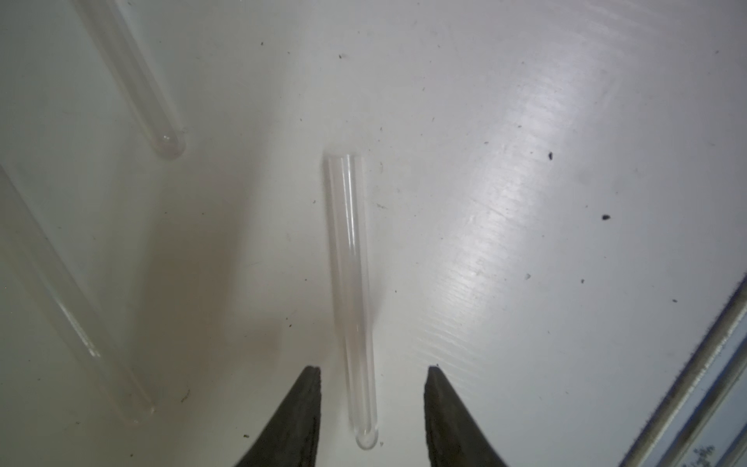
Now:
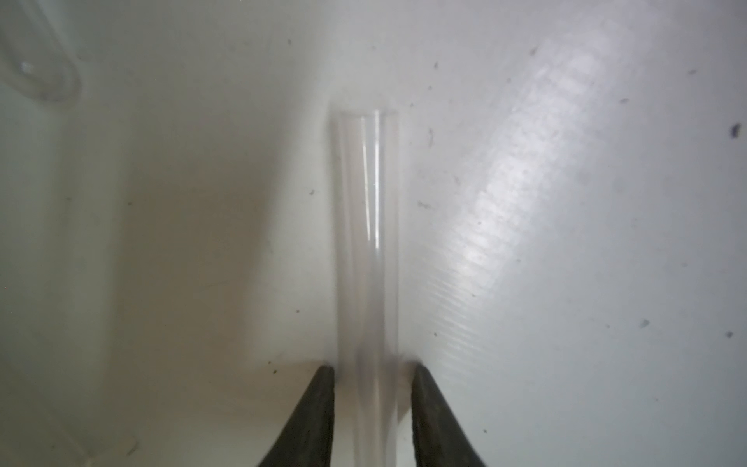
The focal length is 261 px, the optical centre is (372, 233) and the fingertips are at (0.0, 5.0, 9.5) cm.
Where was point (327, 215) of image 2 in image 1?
[323, 216]
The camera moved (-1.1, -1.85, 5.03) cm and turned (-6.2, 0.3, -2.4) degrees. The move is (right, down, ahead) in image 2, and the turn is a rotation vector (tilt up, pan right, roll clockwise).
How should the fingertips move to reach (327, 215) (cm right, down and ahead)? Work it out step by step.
In image 1: (323, 216)
Lens distortion: small
Corrected for the turn = (323, 216) rotated by (6.2, -0.3, 2.4) degrees = (322, 185)
Shift in y = 185 − 215 = -30 px
Pixels from centre = 185 − 233 = -48 px
Depth = (focal length × move down − pixels from centre × move ahead) / shift = (261 × (-1.85) − (-48) × 5.03) / (-30) = (-482.85 − (-241.44)) / (-30) = -241.41 / (-30) = 8.0 cm
Right of the camera = (x − centre x) × depth / focal length = (327 − 372) × 8.0 / 261 = -1.4 cm
Down from the camera = (y − centre y) × depth / focal length = (215 − 233) × 8.0 / 261 = -0.6 cm
From the fingertips = (right, down, depth) − fingertips = (-1.4, -0.6, 8.0) − (0.0, 5.0, 9.5) = (-1.4, -5.6, -1.5) cm
Between the fingers? no
